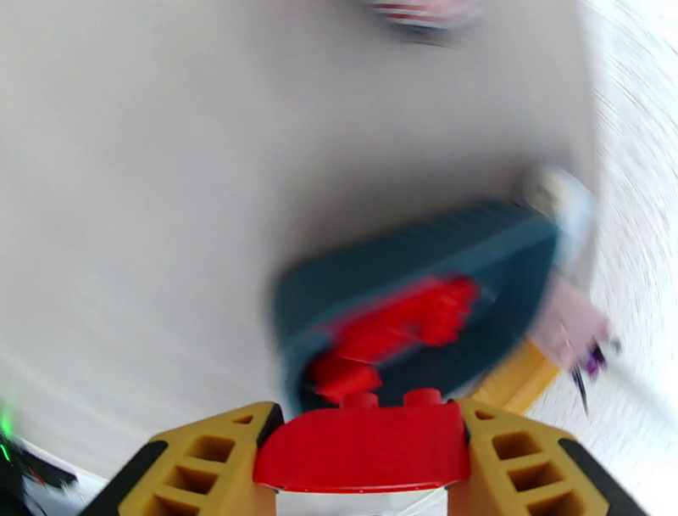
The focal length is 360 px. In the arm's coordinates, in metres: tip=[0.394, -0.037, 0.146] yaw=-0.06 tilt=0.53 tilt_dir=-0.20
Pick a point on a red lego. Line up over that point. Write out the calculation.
Red lego: at (358, 446)
Going straight down, the gripper lands at: (231, 226)
Error right in the picture ≈ -0.010 m, ignoring height (the point only appears right of the landing spot because of the viewpoint)
Error up in the picture ≈ 0.023 m, ignoring height (the point only appears below the landing spot because of the viewpoint)
Picture right, in the arm's axes = (cos(yaw), sin(yaw)) = (cos(-0.06), sin(-0.06)) = (0.998, -0.060)
Picture up, in the arm's axes = (-sin(yaw), cos(yaw)) = (0.060, 0.998)
Move = error right × picture right + error up × picture up = -0.010 × (0.998, -0.060) + 0.023 × (0.060, 0.998) = (-0.009, 0.024) m
Goal = tip + move = (0.394, -0.037) + (-0.009, 0.024) = (0.385, -0.013) m
Length of the move = √((-0.009)² + 0.024²) = 0.026 m
Already lined up (within 0.02 m)? 0.026 ≥ 0.02, so no
